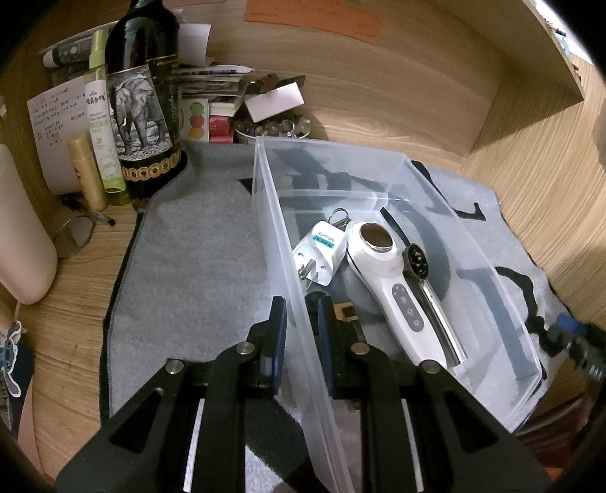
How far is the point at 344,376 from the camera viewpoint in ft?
0.221

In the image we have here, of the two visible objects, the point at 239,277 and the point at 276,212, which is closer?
the point at 276,212

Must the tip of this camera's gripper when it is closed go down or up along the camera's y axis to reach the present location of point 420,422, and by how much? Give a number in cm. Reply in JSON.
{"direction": "down", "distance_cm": 2.1}

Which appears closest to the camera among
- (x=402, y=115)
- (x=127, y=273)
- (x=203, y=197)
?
(x=127, y=273)

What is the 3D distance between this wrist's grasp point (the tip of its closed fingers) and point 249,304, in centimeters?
5.4

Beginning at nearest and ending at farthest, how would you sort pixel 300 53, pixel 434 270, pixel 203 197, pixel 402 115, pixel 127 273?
pixel 127 273 → pixel 434 270 → pixel 203 197 → pixel 300 53 → pixel 402 115

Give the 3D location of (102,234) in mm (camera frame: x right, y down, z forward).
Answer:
(-221, -12, 186)

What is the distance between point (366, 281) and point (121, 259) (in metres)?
0.227

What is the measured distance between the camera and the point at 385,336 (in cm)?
16.5

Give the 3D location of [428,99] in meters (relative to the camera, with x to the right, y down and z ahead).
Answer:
(0.240, -0.278, 0.333)

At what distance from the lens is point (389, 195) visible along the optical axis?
10.05 inches

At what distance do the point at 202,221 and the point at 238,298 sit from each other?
0.088 meters

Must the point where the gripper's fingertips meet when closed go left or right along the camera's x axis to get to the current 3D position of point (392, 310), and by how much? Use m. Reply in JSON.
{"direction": "right", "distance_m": 0.068}

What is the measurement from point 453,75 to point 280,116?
35.4 cm

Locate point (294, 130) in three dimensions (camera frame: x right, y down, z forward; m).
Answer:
(-0.011, -0.152, 0.283)

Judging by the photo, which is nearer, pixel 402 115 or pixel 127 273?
pixel 127 273

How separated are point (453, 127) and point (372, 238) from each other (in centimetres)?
41.8

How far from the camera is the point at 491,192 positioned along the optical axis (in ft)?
1.190

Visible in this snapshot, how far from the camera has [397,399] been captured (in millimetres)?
51

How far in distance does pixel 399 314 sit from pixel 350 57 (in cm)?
36.6

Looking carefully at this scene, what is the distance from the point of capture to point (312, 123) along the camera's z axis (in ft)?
1.178

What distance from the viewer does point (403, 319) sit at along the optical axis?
0.510ft

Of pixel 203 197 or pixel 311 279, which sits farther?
pixel 203 197

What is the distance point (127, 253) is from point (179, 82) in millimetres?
182

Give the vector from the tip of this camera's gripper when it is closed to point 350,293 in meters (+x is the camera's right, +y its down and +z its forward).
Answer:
(0.040, 0.005, 0.057)

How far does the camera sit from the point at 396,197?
0.244 metres

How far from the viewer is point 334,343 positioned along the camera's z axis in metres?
0.081
